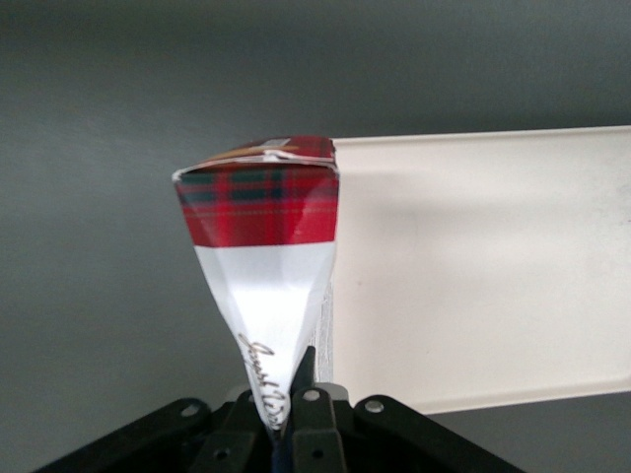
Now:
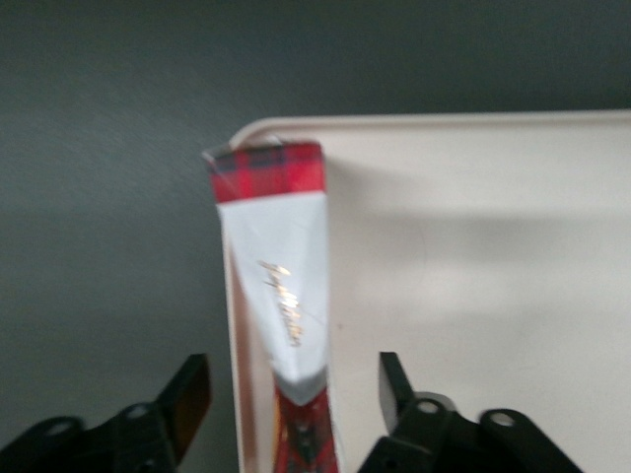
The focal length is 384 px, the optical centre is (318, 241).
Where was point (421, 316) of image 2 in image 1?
[414, 273]
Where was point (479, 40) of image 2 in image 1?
[448, 83]
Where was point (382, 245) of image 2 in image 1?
[386, 225]
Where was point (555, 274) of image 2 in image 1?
[502, 240]
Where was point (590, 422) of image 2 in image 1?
[527, 340]
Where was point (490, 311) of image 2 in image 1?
[460, 267]
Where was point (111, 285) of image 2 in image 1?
[194, 262]
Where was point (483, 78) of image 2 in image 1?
[451, 108]
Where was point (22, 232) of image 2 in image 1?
[127, 226]
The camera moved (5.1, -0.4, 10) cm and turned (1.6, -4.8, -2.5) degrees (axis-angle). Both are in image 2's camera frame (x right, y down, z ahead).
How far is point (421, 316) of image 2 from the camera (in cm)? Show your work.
In image 1: (414, 273)
Lens distortion: small
With the camera's turn undone = (414, 273) rotated by (-1.6, 4.8, 2.5) degrees = (448, 290)
Shift in x = 448 - 421 = 27 px
Pixels from centre = 448 - 318 = 130 px
Depth = (focal length · move right - pixels from centre · move ahead) / shift = (384 · 5.1 - 130 · 10) / 27 = (1958.4 - 1300) / 27 = 658.4 / 27 = 24.4 cm
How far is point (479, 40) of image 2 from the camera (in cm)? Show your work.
In image 1: (448, 83)
Lens distortion: small
With the camera's turn undone = (448, 83) rotated by (-1.6, 4.8, 2.5) degrees = (490, 97)
Shift in y = 97 - 40 = 57 px
Pixels from centre = 97 - 241 = -144 px
Depth = (focal length · move down - pixels from centre · move ahead) / shift = (384 · (-0.4) - (-144) · 10) / 57 = (-153.6 - (-1440)) / 57 = 1286.4 / 57 = 22.6 cm
